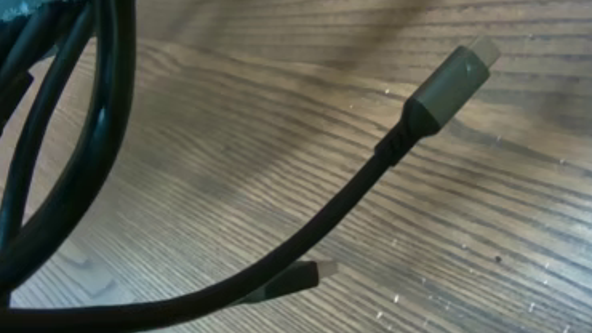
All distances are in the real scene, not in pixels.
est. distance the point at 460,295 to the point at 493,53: 9 cm.
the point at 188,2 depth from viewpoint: 34 cm.
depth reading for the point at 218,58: 31 cm.
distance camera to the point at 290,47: 27 cm.
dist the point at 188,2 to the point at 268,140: 13 cm.
